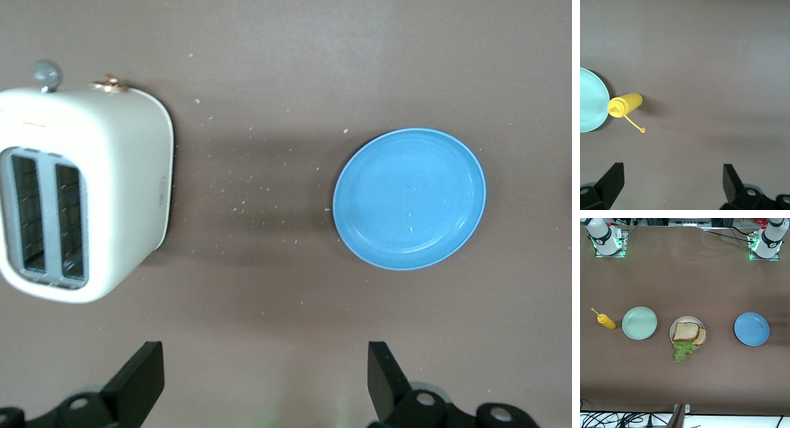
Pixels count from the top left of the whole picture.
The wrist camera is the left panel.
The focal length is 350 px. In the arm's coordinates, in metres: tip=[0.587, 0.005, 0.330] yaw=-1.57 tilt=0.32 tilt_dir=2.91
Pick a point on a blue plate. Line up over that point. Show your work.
Blue plate: pixel (411, 197)
Going straight down, the gripper lands at: (299, 168)
Gap right in the picture ≈ 0.154 m
Gap up in the picture ≈ -0.039 m
Picture right, in the arm's axes = (cos(yaw), sin(yaw)) = (cos(-1.57), sin(-1.57)) = (0.001, -1.000)
Picture up, in the arm's axes = (-sin(yaw), cos(yaw)) = (1.000, 0.001)
Move = gap right · picture right + gap up · picture up = 0.154 · (0.001, -1.000) + (-0.039) · (1.000, 0.001) = (-0.039, -0.154) m
Goal = tip + move = (0.587, 0.005) + (-0.039, -0.154) = (0.548, -0.149) m
Distance to move = √((-0.039)² + (-0.154)²) = 0.159 m
Already lined up (within 0.02 m)? 0.159 ≥ 0.02, so no
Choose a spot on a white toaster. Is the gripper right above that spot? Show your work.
White toaster: pixel (84, 191)
Going straight down, the gripper lands at: (299, 168)
Gap right in the picture ≈ -0.198 m
Gap up in the picture ≈ 0.020 m, after correcting for the viewing angle (in raw pixels, the point is below the landing spot)
Picture right, in the arm's axes = (cos(yaw), sin(yaw)) = (cos(-1.57), sin(-1.57)) = (0.001, -1.000)
Picture up, in the arm's axes = (-sin(yaw), cos(yaw)) = (1.000, 0.001)
Move = gap right · picture right + gap up · picture up = -0.198 · (0.001, -1.000) + 0.020 · (1.000, 0.001) = (0.020, 0.198) m
Goal = tip + move = (0.587, 0.005) + (0.020, 0.198) = (0.607, 0.203) m
Distance to move = √(0.020² + 0.198²) = 0.199 m
Lined up (within 0.02 m)? 0.199 ≥ 0.02, so no
